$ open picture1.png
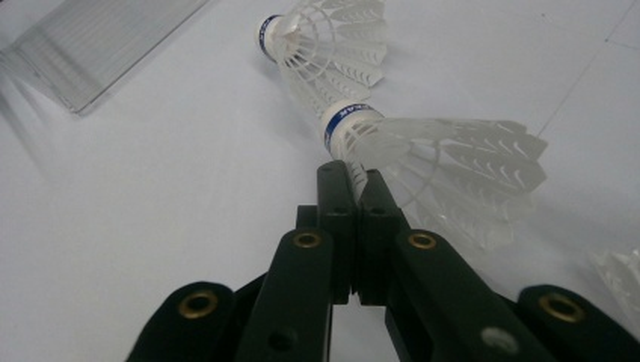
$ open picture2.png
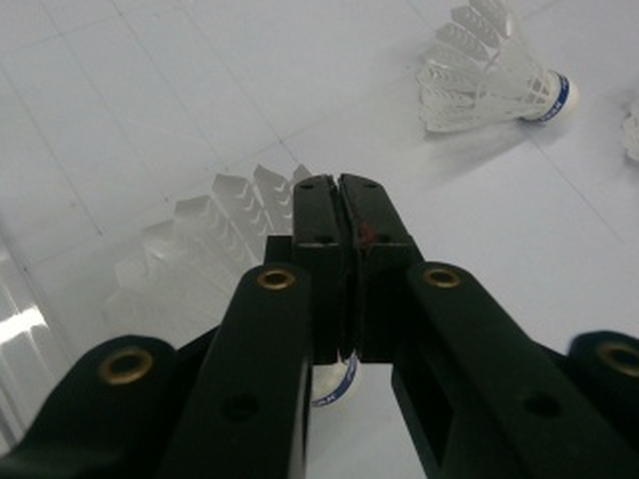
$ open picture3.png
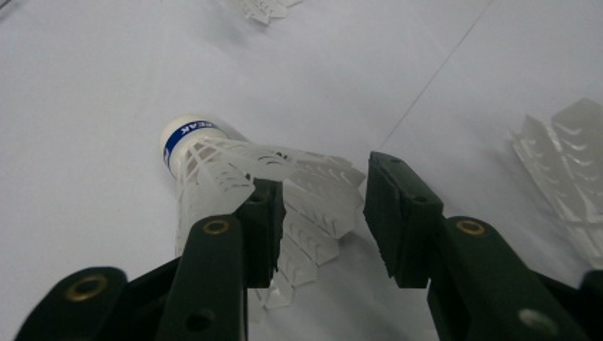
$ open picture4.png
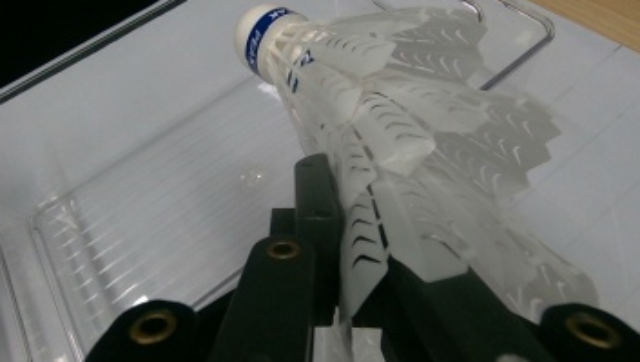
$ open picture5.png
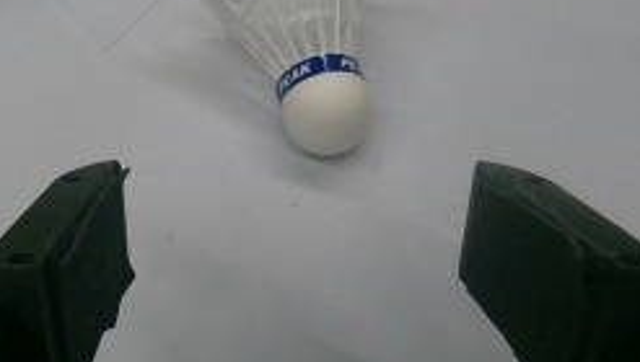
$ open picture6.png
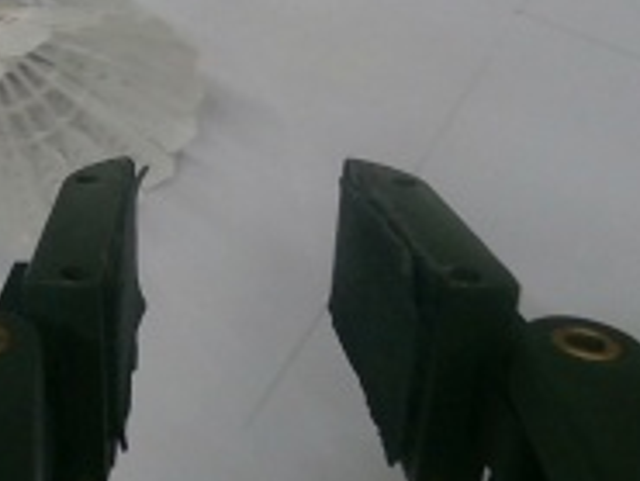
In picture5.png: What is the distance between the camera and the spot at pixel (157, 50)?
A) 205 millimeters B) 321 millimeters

A

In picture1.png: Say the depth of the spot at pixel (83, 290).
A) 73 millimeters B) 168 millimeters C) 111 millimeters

B

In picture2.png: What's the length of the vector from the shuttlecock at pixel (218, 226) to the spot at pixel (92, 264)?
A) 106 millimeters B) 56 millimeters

B

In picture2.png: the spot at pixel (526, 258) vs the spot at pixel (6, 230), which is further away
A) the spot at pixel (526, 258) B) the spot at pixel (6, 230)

A

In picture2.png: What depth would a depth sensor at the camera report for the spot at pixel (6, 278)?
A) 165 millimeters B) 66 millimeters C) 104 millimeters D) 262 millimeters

A

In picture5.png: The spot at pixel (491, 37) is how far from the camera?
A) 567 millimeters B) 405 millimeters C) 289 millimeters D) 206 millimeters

D

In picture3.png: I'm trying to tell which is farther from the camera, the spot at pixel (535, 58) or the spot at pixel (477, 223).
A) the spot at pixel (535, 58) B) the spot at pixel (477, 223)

A

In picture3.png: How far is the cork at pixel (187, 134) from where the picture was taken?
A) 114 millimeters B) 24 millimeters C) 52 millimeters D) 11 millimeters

A

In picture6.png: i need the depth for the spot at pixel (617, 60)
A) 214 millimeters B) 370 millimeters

A

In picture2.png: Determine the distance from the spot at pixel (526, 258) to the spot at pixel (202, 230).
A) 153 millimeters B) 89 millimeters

A

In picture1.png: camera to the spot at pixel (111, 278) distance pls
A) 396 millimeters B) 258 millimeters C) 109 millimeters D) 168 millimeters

D

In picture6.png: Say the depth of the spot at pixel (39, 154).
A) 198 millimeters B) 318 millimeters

A

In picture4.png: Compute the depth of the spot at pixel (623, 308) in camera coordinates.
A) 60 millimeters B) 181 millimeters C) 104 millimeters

B

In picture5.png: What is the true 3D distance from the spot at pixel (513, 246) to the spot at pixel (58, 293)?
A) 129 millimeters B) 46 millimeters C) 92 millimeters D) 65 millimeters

D

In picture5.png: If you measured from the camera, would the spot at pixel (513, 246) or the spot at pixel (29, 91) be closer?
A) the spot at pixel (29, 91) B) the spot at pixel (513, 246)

B

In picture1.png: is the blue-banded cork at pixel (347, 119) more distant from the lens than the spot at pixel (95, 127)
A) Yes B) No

B

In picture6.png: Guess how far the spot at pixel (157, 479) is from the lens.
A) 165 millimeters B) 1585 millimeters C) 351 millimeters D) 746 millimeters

A

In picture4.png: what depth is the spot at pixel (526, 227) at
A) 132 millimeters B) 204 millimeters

B

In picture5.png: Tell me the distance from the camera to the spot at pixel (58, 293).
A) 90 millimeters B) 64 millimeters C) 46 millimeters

B

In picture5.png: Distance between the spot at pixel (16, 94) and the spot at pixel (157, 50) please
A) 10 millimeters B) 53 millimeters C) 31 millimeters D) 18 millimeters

B

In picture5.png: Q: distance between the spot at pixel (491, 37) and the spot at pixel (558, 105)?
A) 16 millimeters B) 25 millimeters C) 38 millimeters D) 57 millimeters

C

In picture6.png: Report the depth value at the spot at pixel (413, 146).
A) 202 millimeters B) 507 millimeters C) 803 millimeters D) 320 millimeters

A

